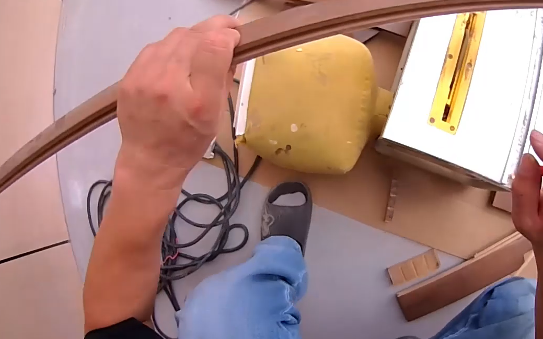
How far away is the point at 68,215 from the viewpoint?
0.93 m

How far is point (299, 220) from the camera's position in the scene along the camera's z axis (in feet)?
2.34

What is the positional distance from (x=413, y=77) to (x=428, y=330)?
62.9 cm

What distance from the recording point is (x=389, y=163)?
2.286 ft

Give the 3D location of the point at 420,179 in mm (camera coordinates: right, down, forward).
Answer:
(340, 19, 689)

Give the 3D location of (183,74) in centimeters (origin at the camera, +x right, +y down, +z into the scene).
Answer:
(-6.0, -6.4, 20.5)

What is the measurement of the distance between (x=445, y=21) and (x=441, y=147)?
21.2 cm

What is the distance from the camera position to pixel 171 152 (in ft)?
0.79

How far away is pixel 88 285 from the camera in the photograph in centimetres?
29.4

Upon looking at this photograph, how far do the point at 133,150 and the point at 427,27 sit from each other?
45.0cm

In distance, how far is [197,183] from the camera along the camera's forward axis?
800 millimetres

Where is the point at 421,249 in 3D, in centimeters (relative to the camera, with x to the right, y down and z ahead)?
(34.7, 18.7, 68.3)

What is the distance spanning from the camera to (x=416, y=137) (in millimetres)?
438

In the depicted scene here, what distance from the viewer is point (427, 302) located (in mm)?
674

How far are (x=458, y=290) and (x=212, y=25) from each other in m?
0.79

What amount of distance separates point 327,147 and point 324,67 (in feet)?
0.42

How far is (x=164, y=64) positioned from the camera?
0.21 metres
